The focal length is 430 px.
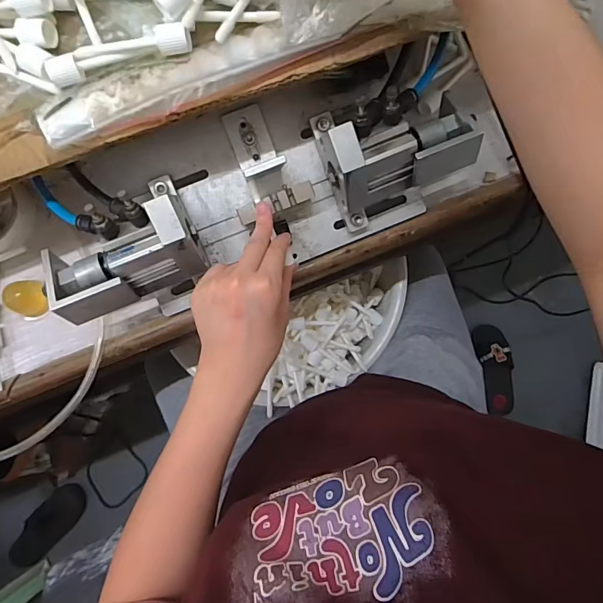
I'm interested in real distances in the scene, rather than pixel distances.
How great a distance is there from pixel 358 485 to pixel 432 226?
27.3 cm

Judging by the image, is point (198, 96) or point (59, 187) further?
point (59, 187)

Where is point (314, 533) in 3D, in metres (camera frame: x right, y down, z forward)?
(0.008, 0.144, 0.268)

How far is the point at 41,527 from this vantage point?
1.083 metres

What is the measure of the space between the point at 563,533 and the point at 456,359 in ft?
1.111

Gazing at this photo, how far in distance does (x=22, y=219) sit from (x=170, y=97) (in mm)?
238

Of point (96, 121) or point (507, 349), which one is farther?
point (507, 349)

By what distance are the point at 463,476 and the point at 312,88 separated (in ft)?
1.120

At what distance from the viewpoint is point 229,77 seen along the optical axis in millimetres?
304

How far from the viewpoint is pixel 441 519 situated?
0.774ft

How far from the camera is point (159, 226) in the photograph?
339 millimetres

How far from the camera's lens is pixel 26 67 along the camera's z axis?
30.2 cm

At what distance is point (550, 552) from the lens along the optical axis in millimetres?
246

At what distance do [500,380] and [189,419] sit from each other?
100.2 cm

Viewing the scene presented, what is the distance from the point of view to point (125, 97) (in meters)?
0.301

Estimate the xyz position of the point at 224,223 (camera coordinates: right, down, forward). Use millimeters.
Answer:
(-73, -75, 411)

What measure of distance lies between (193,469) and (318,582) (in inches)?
5.00

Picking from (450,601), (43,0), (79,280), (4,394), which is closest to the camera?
(450,601)

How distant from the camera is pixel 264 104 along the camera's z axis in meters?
0.389

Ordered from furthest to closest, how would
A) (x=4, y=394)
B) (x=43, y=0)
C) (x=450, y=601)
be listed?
(x=4, y=394) > (x=43, y=0) > (x=450, y=601)

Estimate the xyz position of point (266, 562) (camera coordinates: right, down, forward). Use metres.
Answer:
(-0.021, 0.153, 0.252)

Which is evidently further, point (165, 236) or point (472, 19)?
point (165, 236)

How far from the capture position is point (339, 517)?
272 millimetres
